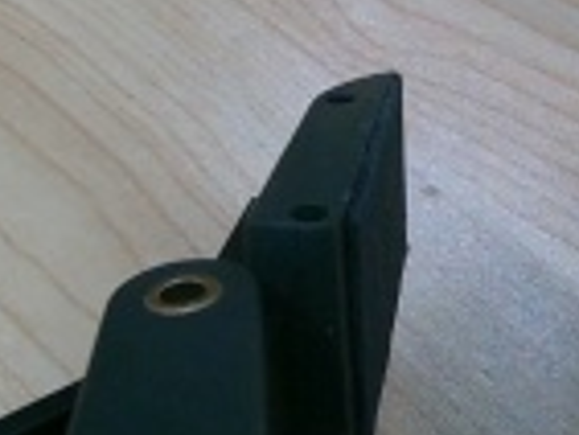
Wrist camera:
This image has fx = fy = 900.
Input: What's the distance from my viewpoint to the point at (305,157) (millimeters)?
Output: 84 mm
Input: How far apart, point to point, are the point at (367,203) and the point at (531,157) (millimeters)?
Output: 60 mm
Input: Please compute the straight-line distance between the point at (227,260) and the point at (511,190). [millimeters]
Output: 65 mm
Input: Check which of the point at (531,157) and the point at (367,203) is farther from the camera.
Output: The point at (531,157)
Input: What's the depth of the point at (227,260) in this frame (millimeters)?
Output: 76 mm
